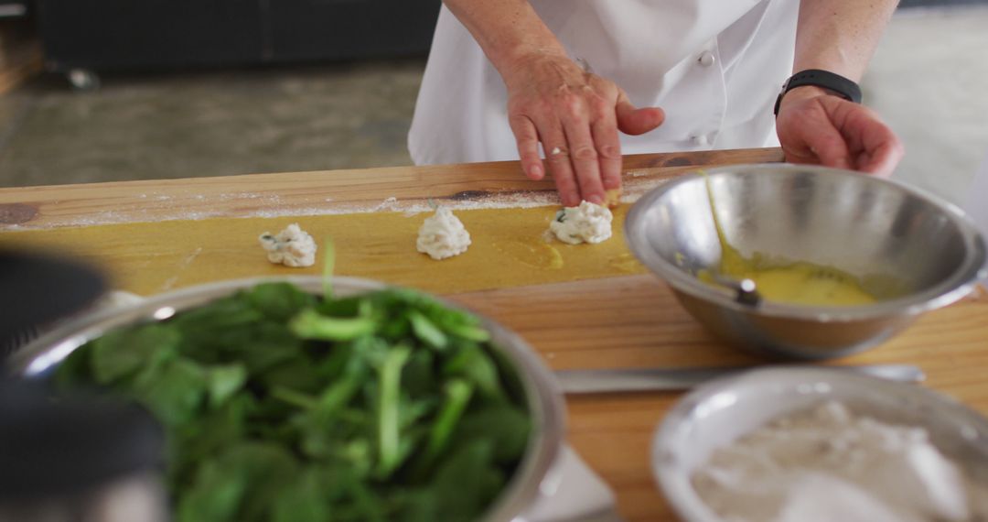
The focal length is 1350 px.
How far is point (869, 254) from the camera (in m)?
0.922
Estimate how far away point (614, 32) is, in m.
1.221
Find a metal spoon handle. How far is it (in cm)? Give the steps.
Pixel: (694, 376)
Endpoints: (558, 380), (920, 371)
Apparent span = sqrt((920 - 558)^2 + (380 - 371)^2) = 362 px
Physical span: about 22.5 cm
Distance from the camera = focal length * physical span / apparent span = 1350 * 22.5 / 362 = 83.9 cm
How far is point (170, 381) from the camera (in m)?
0.730
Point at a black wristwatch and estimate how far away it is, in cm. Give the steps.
Pixel: (823, 82)
Endpoints: (782, 85), (861, 88)
Apparent span = sqrt((861 - 782)^2 + (88 - 85)^2) = 79 px
Physical span: about 6.4 cm
Distance from the camera = focal length * physical span / apparent span = 1350 * 6.4 / 79 = 109.4 cm
